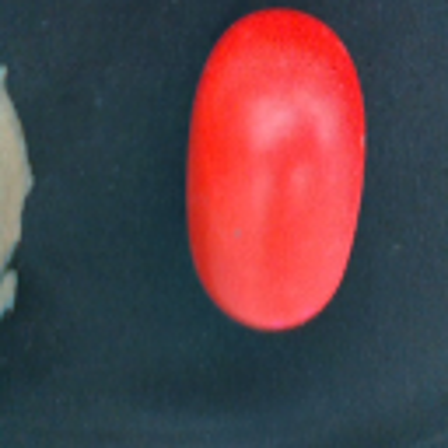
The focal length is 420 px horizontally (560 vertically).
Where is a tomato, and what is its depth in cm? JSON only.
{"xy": [274, 166], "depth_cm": 10.3}
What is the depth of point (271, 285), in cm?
11.2
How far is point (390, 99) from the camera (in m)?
0.134
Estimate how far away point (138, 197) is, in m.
0.143
